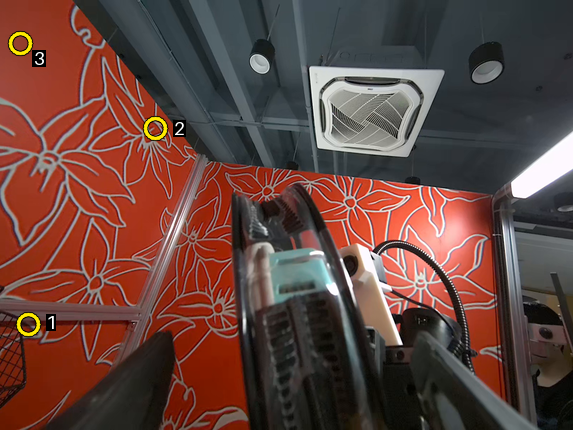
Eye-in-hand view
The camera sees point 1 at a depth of 52 centimetres.
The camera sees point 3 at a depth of 43 centimetres.
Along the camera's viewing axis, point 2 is 74 centimetres out.
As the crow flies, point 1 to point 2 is 52 centimetres.
